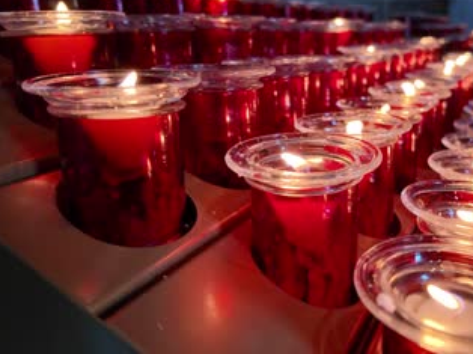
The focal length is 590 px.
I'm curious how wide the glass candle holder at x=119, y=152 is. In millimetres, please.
50mm
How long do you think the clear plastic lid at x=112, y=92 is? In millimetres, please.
72mm
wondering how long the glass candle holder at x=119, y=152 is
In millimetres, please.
76mm
